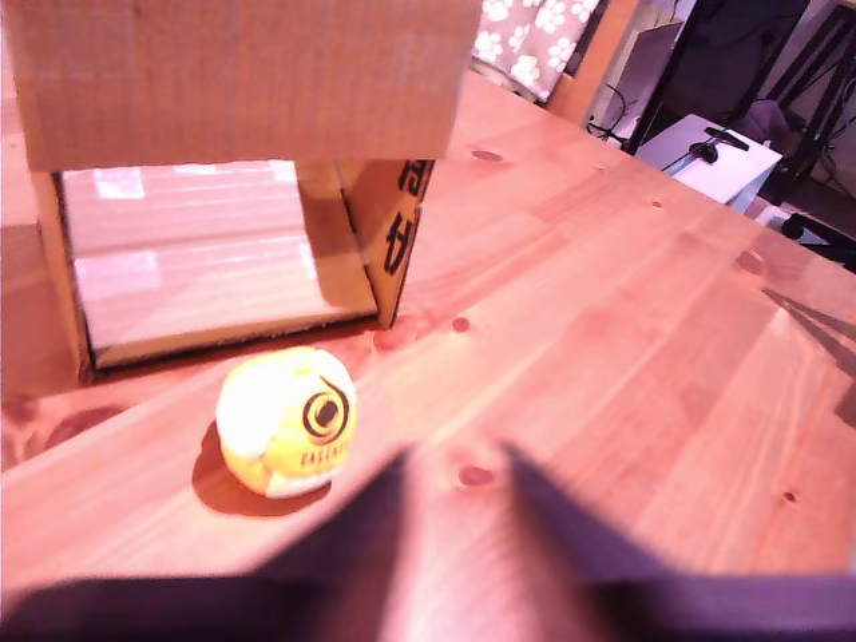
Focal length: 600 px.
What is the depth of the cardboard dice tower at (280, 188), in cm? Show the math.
True span ≈ 14.4 cm
Endpoints: (36, 188), (427, 188)
Apparent span = 427 - 36 = 391 px
Distance = focal length * true span / apparent span = 600 * 14.4 / 391 = 22.1 cm
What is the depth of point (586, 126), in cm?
70.9
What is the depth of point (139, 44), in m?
0.174
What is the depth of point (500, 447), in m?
0.284
